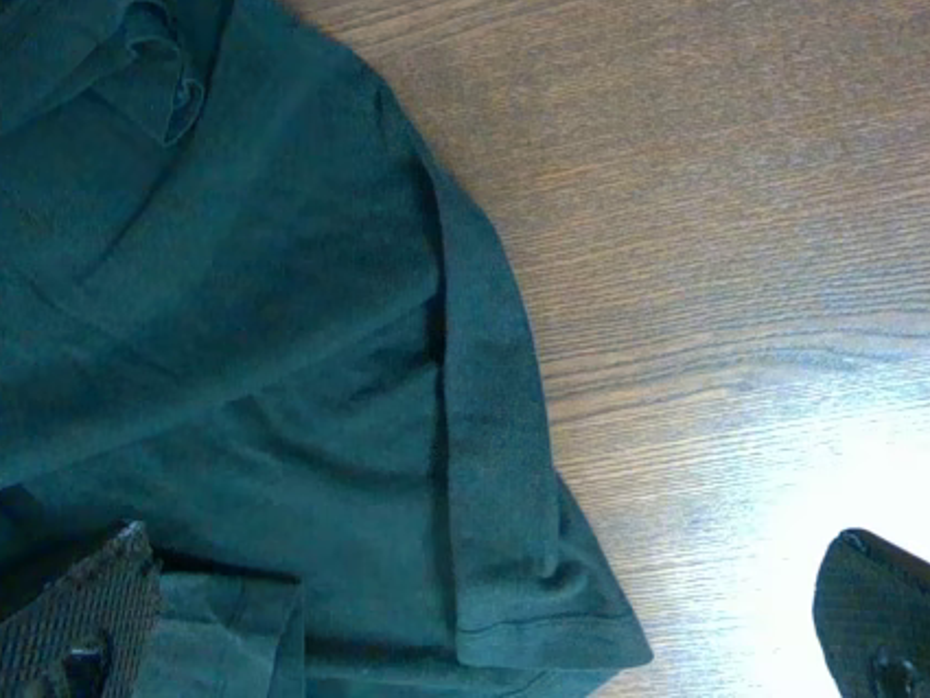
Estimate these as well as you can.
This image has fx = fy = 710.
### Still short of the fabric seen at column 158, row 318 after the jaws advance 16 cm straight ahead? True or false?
True

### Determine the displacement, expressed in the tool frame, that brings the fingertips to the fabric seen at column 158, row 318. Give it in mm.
151 mm left, then 70 mm down, then 218 mm forward

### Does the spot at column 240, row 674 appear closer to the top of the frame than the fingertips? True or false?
False

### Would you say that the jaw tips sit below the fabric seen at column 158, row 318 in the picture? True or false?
True

